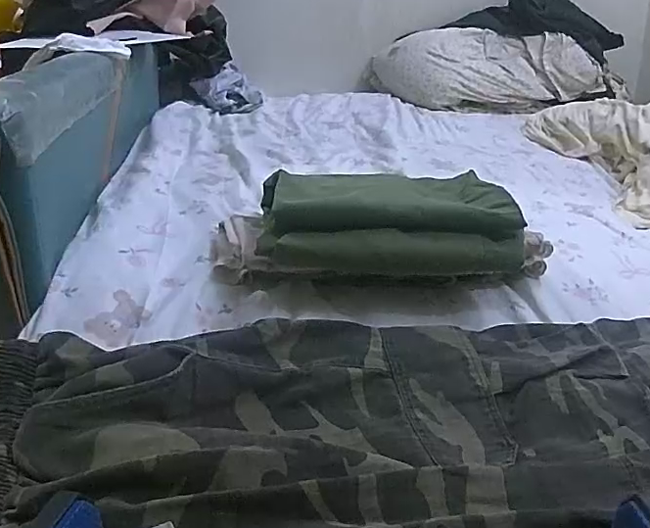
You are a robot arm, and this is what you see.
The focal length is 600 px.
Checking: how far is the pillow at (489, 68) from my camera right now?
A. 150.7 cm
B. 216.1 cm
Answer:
A
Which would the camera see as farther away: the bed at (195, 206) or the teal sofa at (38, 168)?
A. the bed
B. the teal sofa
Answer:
A
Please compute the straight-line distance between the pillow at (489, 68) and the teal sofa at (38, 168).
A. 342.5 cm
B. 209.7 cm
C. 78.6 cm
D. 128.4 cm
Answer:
D
